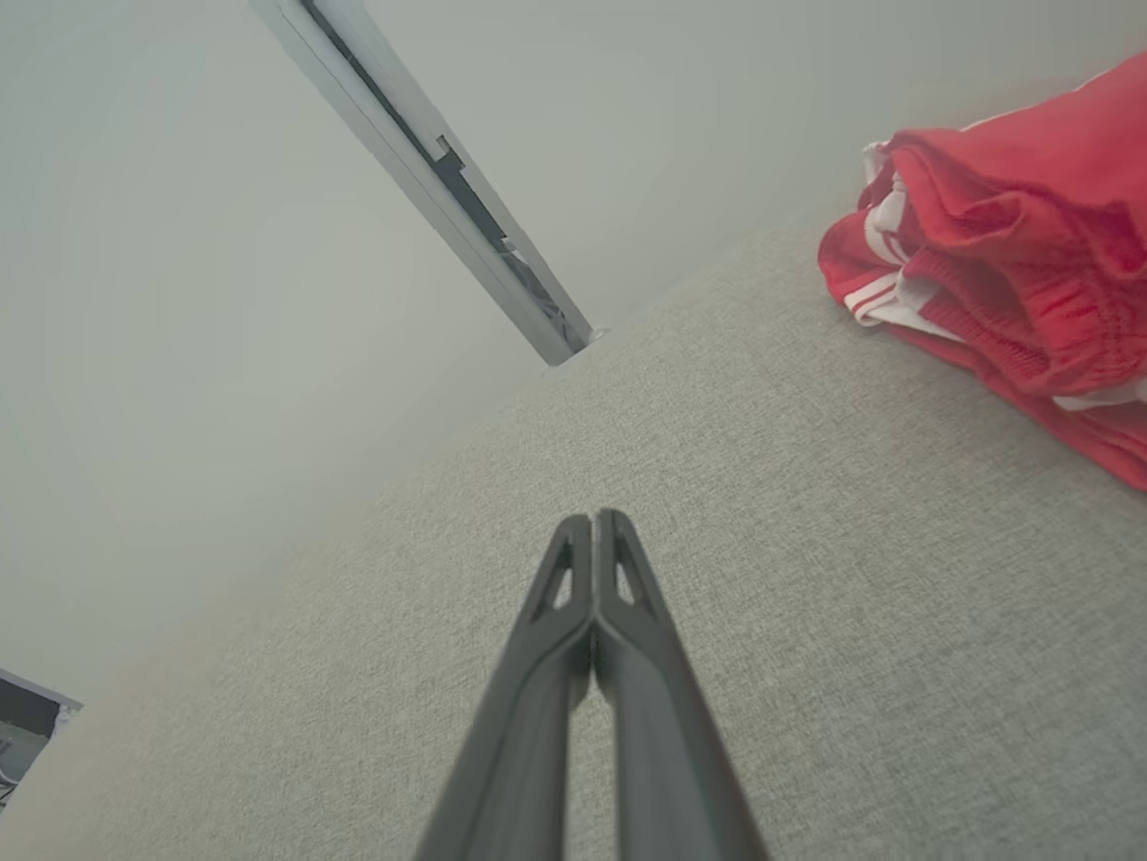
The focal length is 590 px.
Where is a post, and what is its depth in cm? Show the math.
Location: (431, 178)
Opposite edges: (400, 187), (460, 140)
Size in the image = √((460 - 400)² + (187 - 140)²) = 76 px
Real size ≈ 7.5 cm
Depth = focal length · real size / size in the image = 590 · 7.5 / 76 = 58.2 cm
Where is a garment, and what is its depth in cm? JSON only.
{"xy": [1114, 240], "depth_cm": 13.8}
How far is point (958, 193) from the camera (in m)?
0.173
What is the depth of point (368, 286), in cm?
63.3
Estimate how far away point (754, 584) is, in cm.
19.5
